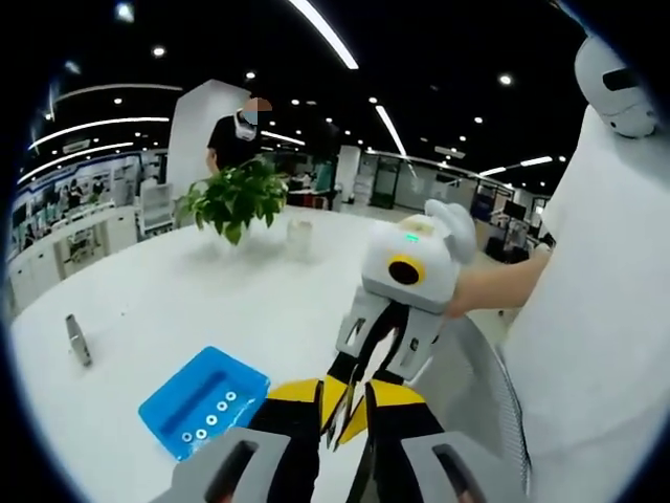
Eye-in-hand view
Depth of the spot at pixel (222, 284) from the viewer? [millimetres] Approximately 529 mm.
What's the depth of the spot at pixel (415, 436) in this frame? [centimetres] 5.5 cm from the camera.
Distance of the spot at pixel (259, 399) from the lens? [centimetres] It's 23.0 cm away.
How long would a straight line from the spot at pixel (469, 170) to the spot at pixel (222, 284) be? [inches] Around 248.5 in.
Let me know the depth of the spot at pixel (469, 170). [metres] About 4.849 m.
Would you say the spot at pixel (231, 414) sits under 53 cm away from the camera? yes
